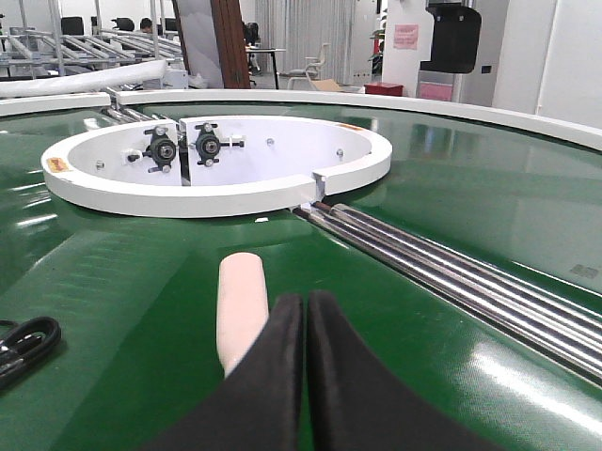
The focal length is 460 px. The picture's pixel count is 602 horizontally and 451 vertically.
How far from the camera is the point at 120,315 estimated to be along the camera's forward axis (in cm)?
43.6

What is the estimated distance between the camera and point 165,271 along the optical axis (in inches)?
20.21

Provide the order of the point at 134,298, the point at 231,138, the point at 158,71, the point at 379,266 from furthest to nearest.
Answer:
1. the point at 158,71
2. the point at 231,138
3. the point at 379,266
4. the point at 134,298

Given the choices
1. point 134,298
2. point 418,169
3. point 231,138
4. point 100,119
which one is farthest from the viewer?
point 100,119

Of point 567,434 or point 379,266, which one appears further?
point 379,266

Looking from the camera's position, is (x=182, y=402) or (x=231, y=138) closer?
(x=182, y=402)

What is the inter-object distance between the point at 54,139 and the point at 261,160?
0.479 metres

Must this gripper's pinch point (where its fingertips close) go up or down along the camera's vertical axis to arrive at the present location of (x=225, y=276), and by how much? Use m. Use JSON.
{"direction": "down", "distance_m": 0.028}

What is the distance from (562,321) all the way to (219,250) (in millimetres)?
367

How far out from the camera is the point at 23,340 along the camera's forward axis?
37.8 cm

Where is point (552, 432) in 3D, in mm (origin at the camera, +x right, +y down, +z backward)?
(169, 151, -315)

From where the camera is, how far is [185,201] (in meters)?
0.630

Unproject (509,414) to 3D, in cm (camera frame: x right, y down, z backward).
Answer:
(14.6, 14.5, -33.0)

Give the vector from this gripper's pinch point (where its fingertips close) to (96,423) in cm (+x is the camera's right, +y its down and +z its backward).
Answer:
(-13.9, 11.6, -19.8)

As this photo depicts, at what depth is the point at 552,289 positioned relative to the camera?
49.2 centimetres

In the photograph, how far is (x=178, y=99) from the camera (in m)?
1.636

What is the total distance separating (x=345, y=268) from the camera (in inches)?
20.81

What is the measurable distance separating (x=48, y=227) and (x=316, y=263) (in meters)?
0.359

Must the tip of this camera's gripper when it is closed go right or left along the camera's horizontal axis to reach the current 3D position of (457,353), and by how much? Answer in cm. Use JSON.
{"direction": "right", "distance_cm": 13.0}

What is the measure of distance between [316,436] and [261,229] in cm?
51.8

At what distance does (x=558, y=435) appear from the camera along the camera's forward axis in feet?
1.025

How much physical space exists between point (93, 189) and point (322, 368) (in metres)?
0.635

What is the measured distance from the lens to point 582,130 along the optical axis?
114.5 centimetres

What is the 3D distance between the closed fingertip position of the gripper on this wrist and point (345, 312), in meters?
0.334

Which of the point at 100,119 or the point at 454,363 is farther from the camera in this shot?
the point at 100,119

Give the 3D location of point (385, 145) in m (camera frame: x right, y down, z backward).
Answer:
(0.166, -0.126, -0.919)

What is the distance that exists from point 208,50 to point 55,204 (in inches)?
63.79
